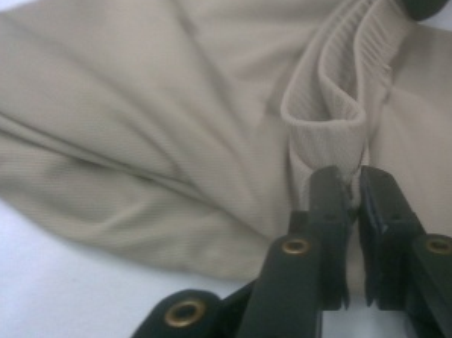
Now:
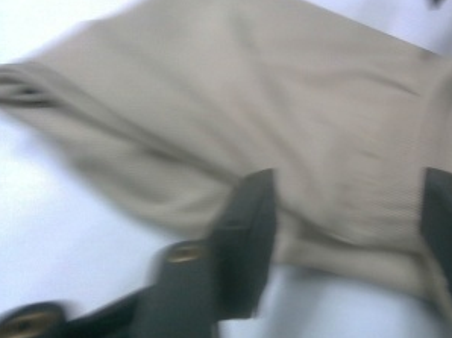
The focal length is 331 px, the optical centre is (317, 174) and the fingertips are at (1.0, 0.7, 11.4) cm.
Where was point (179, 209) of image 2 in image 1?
[116, 227]
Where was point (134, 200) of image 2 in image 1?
[65, 222]
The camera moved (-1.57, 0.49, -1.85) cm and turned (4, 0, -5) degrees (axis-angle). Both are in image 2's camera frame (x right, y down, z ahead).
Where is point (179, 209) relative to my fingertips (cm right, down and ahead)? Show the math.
Same point in image 1: (116, 227)
Lens distortion: small
Corrected for the turn = (116, 227) rotated by (-4, 0, 5) degrees = (109, 233)
Parallax in x = 109 − 179 = -70 px
Pixels from centre = 109 − 317 = -208 px
Depth = (focal length × move right − pixels from centre × move ahead) ÷ parallax = (331 × (-1.57) − (-208) × (-1.85)) ÷ (-70) = (-519.67 − 384.8) ÷ (-70) = -904.47 ÷ (-70) = 12.9 cm
Right of the camera = (x − centre x) × depth ÷ focal length = (179 − 317) × 12.9 ÷ 331 = -5.4 cm
Down from the camera = (y − centre y) × depth ÷ focal length = (209 − 174) × 12.9 ÷ 331 = 1.4 cm
From the fingertips = (right, down, depth) − fingertips = (-5.4, 1.4, 12.9) − (1.0, 0.7, 11.4) = (-6.4, 0.7, 1.5) cm
Would the fingertips close on that exact spot? no
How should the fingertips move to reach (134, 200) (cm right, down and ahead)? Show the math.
Same point in image 1: (65, 222)
Lens distortion: small
Corrected for the turn = (65, 222) rotated by (-4, 0, 5) degrees = (58, 223)
Parallax in x = 58 − 134 = -76 px
Pixels from centre = 58 − 317 = -259 px
Depth = (focal length × move right − pixels from centre × move ahead) ÷ parallax = (331 × (-1.57) − (-259) × (-1.85)) ÷ (-76) = (-519.67 − 479.15) ÷ (-76) = -998.82 ÷ (-76) = 13.1 cm
Right of the camera = (x − centre x) × depth ÷ focal length = (134 − 317) × 13.1 ÷ 331 = -7.2 cm
Down from the camera = (y − centre y) × depth ÷ focal length = (200 − 174) × 13.1 ÷ 331 = 1.0 cm
From the fingertips = (right, down, depth) − fingertips = (-7.2, 1.0, 13.1) − (1.0, 0.7, 11.4) = (-8.2, 0.3, 1.7) cm
Would the fingertips close on that exact spot? no
